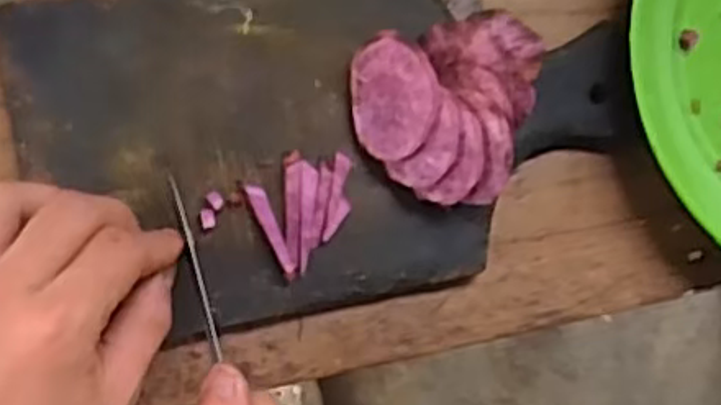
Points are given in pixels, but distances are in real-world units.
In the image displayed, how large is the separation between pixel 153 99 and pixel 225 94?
0.030 metres

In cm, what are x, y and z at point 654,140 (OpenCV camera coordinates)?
(12.3, -2.6, 40.5)

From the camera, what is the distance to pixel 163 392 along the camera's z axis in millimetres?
378

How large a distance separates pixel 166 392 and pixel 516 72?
193 mm

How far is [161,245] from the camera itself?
1.122ft

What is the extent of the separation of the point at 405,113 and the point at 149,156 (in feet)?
0.340

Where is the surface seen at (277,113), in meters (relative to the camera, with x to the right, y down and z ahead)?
(-0.035, -0.037, 0.390)

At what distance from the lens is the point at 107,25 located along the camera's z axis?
371mm

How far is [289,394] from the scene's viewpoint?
1.198 m

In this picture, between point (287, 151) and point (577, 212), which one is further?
point (577, 212)

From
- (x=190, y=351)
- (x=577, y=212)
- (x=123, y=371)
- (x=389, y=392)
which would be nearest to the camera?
(x=123, y=371)

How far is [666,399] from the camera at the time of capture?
142.8 cm

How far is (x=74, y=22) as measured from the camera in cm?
36.8

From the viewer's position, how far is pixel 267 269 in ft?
1.244

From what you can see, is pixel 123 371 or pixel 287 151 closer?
pixel 123 371

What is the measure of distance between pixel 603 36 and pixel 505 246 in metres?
0.105

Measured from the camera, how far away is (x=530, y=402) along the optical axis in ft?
4.452

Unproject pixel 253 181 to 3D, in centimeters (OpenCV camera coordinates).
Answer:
(-4.4, -0.9, 38.3)

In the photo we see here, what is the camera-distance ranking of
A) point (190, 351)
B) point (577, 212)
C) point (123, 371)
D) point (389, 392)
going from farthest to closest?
point (389, 392) > point (577, 212) > point (190, 351) > point (123, 371)

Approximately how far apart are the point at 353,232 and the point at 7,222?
0.140 m

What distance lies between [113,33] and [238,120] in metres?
0.060

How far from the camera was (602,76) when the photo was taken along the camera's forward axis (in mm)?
430

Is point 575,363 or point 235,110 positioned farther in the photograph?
point 575,363
